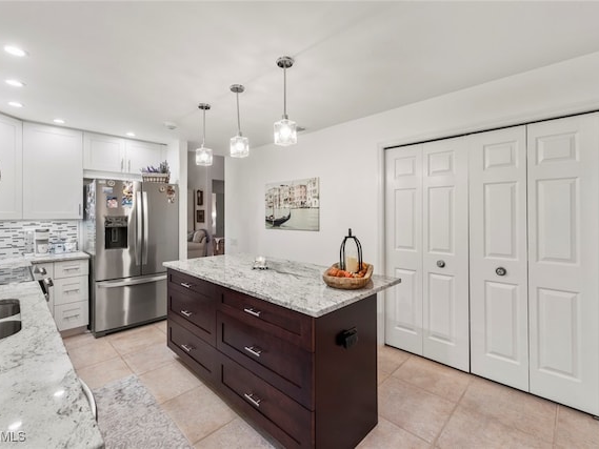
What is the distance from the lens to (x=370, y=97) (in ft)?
8.63

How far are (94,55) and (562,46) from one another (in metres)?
2.98

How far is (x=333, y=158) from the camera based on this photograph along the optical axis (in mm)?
3438

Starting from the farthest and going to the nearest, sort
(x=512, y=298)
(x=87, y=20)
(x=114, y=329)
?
(x=114, y=329)
(x=512, y=298)
(x=87, y=20)

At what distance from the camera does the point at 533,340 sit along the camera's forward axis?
2.28 m

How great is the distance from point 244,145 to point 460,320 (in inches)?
92.7

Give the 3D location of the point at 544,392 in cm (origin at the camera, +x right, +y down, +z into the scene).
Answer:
(180, 124, 224)

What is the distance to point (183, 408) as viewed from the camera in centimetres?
209

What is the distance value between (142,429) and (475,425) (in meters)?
2.17

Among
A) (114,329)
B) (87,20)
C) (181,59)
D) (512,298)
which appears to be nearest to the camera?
(87,20)

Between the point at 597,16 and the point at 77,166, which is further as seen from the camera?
the point at 77,166

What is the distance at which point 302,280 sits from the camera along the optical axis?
6.56ft

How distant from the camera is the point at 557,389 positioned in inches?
86.1

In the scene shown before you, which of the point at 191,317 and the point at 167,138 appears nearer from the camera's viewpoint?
the point at 191,317

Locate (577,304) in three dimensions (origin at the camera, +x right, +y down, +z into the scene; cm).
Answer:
(191, 55, 211)

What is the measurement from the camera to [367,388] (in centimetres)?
182

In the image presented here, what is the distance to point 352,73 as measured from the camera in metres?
2.18

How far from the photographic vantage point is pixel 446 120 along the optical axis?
103 inches

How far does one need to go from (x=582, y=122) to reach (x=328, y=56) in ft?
5.85

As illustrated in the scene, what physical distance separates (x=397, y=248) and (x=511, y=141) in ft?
4.23

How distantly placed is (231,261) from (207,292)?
561 mm

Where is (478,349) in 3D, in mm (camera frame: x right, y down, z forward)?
(1495, 1050, 2530)

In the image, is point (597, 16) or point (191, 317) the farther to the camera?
point (191, 317)
